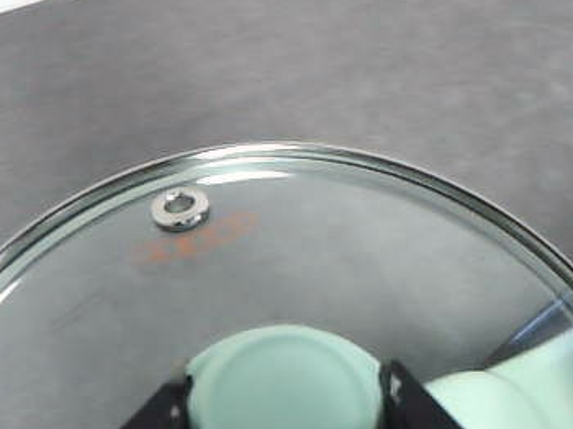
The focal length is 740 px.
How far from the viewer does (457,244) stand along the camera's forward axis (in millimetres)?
167

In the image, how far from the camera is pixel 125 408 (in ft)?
0.468

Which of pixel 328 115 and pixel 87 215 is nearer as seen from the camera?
pixel 87 215

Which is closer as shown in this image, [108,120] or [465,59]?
[108,120]

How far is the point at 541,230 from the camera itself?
44.0 centimetres

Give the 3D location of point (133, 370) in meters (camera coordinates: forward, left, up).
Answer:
(0.146, 0.030, -0.031)

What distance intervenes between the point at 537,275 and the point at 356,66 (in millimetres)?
359

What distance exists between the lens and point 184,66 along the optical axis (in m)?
0.501

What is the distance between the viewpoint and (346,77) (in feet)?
1.636

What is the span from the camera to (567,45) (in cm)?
51.7

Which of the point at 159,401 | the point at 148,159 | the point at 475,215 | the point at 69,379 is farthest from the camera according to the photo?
the point at 148,159

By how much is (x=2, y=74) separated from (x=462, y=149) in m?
0.304

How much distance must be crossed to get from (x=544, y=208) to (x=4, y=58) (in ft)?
1.191

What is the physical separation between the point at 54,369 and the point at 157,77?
14.63 inches

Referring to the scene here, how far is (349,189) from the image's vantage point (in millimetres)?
172

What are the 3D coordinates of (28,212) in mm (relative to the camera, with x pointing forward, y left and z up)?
(438, 152, 1)

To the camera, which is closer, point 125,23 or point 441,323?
point 441,323

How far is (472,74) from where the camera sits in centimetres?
50.2

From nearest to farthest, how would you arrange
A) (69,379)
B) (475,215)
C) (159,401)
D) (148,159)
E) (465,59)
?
(159,401), (69,379), (475,215), (148,159), (465,59)

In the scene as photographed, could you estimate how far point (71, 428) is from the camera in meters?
0.142

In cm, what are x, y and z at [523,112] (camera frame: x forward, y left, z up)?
(48.6, -15.4, 6.7)

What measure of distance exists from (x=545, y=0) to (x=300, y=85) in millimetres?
196

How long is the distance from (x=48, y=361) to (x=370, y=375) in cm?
7.2
